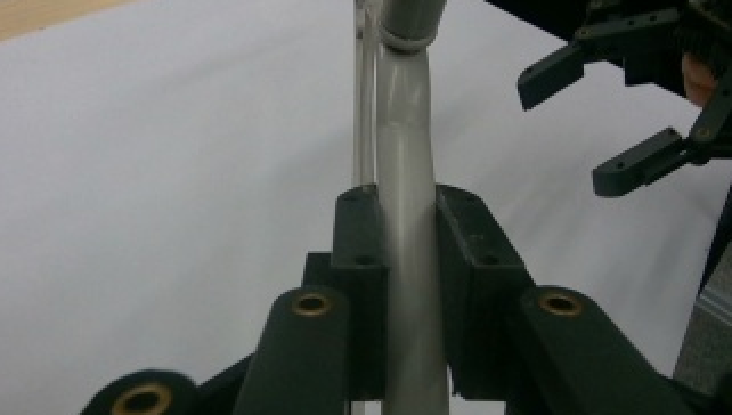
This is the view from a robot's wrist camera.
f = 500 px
Input: Between the bar at pixel (409, 261) and point (457, 354), what's the distance, in mm? Answer in a sentence.
Output: The vector from the bar at pixel (409, 261) to point (457, 354) has a length of 22 millimetres.
Input: Say which is nearer to the lens: point (236, 261) or the bar at pixel (409, 261). Answer in a sentence.
Output: Of point (236, 261) and the bar at pixel (409, 261), nearest the camera position is the bar at pixel (409, 261).
Input: Tell me if point (117, 108) is beyond 750 millimetres from the camera. Reply YES or NO.
Output: NO
Input: distance point (249, 327) and point (386, 361)
(Unit: mm) Answer in a sentence.
Output: A straight line from point (249, 327) to point (386, 361) would be 187 millimetres long.
Input: Point (142, 210) is how far from the camera, in mm? Answer in a sentence.
Output: The range from the camera to point (142, 210) is 296 millimetres.
Input: point (637, 33) further than 400 millimetres from cam
Reply YES or NO.
Output: NO
Input: Work out which of point (249, 327) and point (457, 354) is closer to the camera. Answer in a sentence.
Output: Between point (249, 327) and point (457, 354), the one more in the foreground is point (457, 354).
